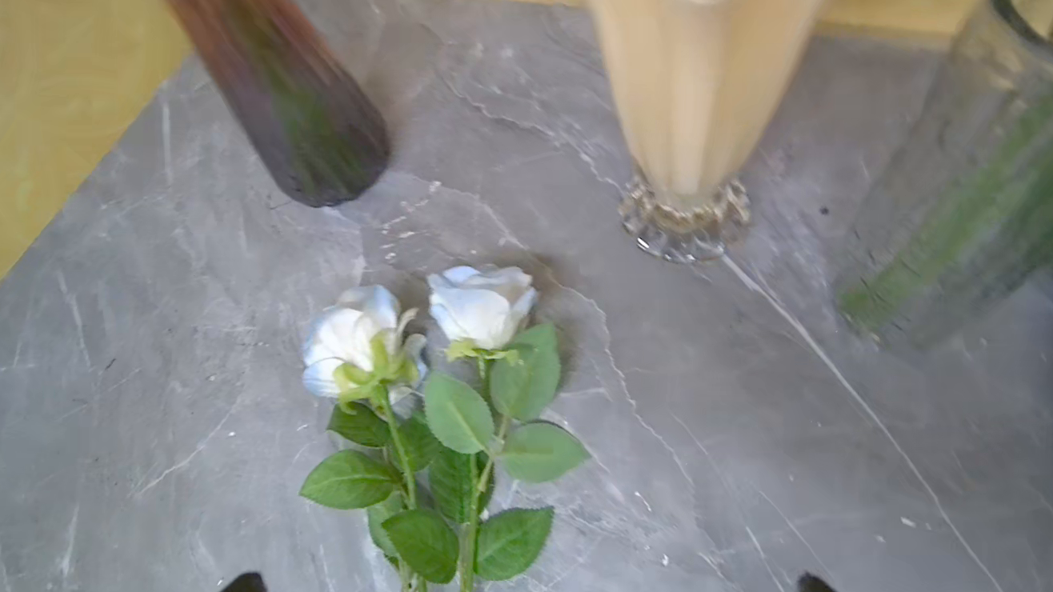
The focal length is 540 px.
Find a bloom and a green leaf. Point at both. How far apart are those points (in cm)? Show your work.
Bloom: at (482, 304), depth ≈ 32.4 cm
Green leaf: at (514, 534), depth ≈ 31.8 cm
Difference in the image plane ≈ 12.8 cm
Depth difference = 32.4 - 31.8 = 0.6 cm
Straight-line distance = sqrt(difference in the image plane^2 + depth difference^2) = sqrt(12.8^2 + 0.6^2) = 12.8 cm
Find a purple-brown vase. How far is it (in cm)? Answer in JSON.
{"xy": [312, 124], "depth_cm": 39.7}
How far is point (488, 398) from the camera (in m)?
0.353
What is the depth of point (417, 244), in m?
0.429
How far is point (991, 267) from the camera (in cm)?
25.0
